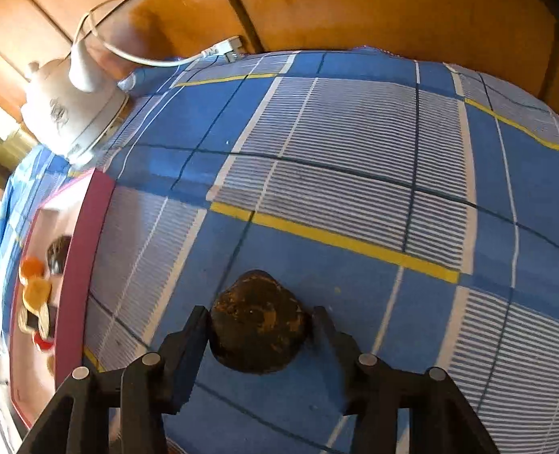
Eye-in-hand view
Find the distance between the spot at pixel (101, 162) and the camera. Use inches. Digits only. 10.1
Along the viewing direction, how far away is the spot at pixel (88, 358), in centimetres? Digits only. 14.1
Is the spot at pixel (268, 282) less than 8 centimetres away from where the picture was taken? No
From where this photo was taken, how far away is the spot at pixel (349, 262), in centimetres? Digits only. 13.0
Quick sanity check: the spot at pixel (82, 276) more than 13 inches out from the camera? No
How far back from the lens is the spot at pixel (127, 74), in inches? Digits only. 14.2
